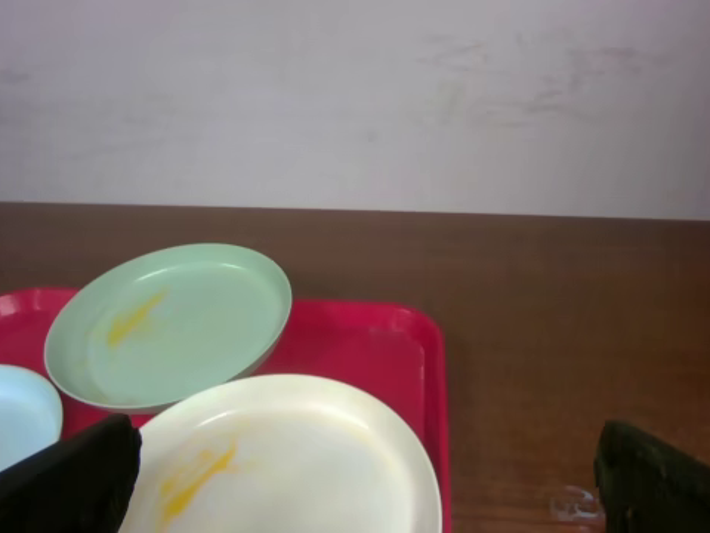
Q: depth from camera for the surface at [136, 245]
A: 22.4 in.
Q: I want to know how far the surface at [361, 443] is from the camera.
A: 11.7 in.
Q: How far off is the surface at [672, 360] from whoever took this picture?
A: 14.4 in.
